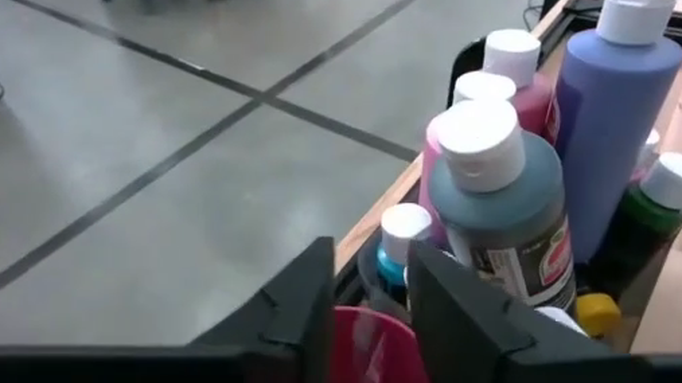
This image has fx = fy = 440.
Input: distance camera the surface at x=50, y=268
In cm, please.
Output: 144 cm.
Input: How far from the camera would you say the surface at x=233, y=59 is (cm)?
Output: 245 cm.
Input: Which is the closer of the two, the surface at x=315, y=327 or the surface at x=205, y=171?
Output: The surface at x=315, y=327.
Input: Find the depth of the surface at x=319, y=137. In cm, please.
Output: 188 cm.
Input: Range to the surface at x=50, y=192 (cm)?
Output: 173 cm.
